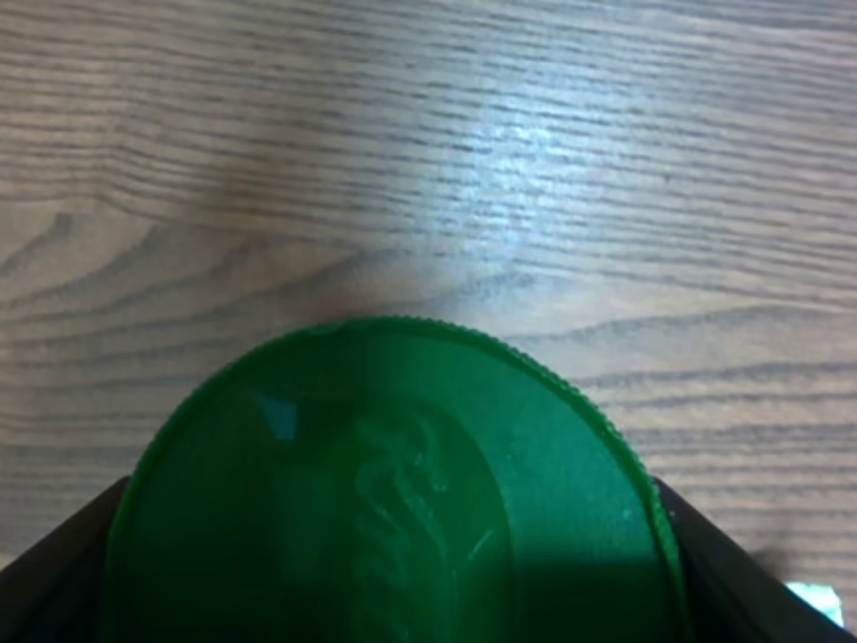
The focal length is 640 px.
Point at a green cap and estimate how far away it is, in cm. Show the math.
Pixel: (391, 493)
Endpoints: (134, 480), (648, 480)
Size in the image = 648 - 134 = 514 px
Physical size ~ 5.9 cm
Distance from the camera = focal length * physical size / size in the image = 640 * 5.9 / 514 = 7.3 cm
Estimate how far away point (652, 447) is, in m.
0.207
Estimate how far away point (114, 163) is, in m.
0.197
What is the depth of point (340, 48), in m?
0.189
